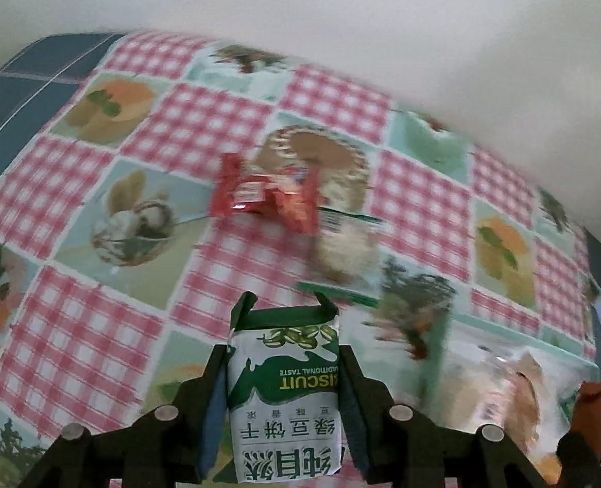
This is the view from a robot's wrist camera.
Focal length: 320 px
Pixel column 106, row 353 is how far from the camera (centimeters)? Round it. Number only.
18

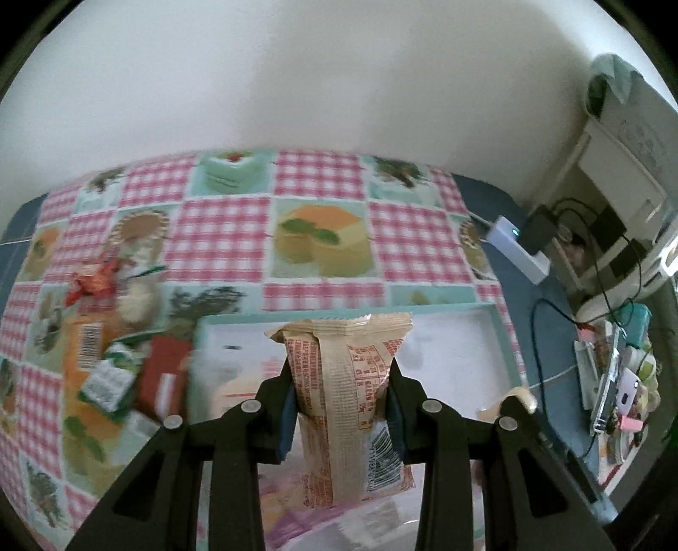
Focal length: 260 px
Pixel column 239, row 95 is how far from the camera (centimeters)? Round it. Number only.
27

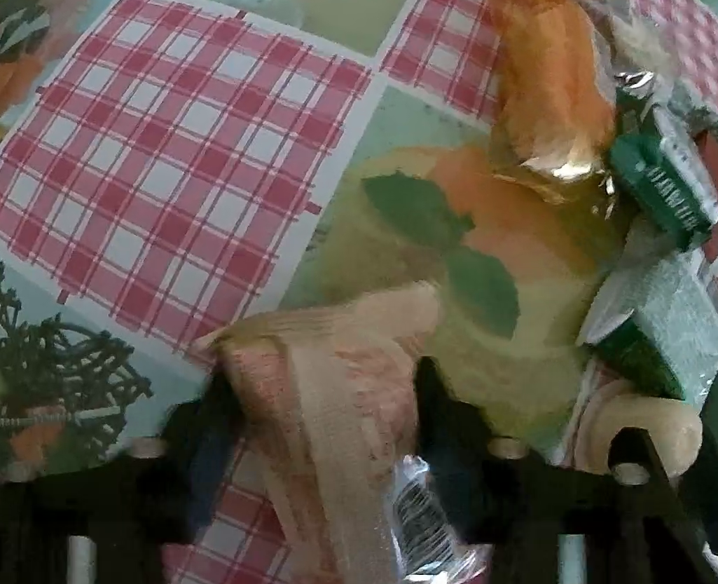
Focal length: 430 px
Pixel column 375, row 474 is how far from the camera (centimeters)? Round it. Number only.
10

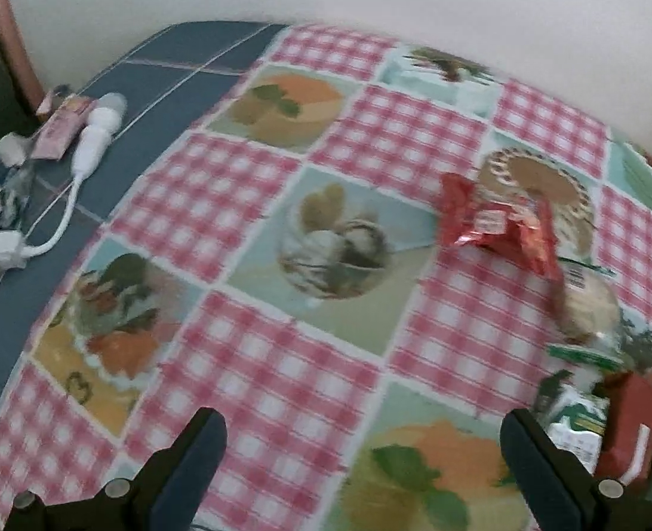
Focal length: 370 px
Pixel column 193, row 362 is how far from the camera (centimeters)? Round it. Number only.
21

